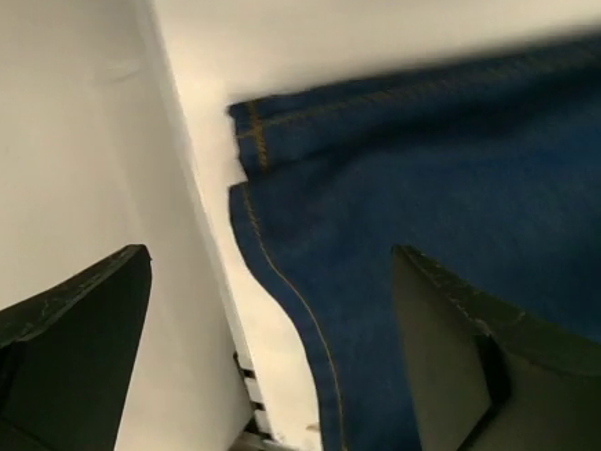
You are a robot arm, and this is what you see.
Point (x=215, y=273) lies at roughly 32.6 cm from the camera.
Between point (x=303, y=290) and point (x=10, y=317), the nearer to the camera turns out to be point (x=10, y=317).
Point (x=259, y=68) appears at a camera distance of 22.6 cm.
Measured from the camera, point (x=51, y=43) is 24.7 cm away.
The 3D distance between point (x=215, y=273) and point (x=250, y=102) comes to 12.7 cm.
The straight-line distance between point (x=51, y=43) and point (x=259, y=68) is 10.5 cm.
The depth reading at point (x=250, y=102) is 23.5 cm.
